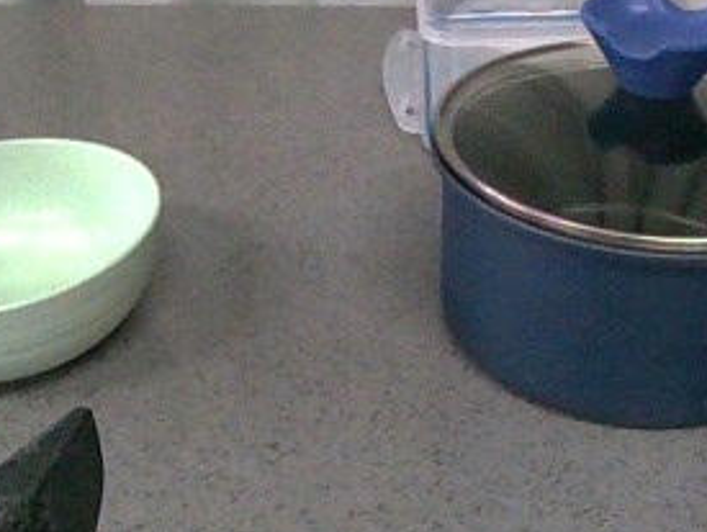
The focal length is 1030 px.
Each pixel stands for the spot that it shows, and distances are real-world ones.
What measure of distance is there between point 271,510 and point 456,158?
0.14 meters

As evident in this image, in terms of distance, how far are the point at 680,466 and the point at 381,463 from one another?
106 mm

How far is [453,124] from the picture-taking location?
39.3cm

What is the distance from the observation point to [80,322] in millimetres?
390

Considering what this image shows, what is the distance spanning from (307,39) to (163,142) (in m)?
0.17

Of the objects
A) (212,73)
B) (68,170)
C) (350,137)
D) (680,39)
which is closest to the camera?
(680,39)

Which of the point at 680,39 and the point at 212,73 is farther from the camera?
the point at 212,73

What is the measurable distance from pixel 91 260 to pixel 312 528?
0.588 ft

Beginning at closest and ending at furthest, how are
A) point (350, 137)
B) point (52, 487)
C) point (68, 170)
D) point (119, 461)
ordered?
point (52, 487) < point (119, 461) < point (68, 170) < point (350, 137)

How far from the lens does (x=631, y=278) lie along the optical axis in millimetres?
332

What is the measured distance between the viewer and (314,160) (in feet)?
1.84

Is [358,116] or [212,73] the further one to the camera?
[212,73]

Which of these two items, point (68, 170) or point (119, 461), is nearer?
point (119, 461)

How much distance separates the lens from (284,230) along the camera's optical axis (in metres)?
0.50

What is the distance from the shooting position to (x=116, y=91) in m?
0.65

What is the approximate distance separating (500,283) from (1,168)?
23.7cm

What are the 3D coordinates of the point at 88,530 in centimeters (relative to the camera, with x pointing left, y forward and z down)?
(2.5, 10.0, 2.5)

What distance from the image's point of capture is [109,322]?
0.41 metres

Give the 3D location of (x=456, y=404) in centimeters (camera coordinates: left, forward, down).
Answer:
(-4.0, 39.3, 5.3)

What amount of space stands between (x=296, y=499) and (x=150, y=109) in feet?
1.10

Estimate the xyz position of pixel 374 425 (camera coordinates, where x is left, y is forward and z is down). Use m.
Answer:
(-0.008, 0.386, 0.059)

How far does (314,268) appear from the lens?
18.66 inches

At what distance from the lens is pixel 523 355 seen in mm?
378
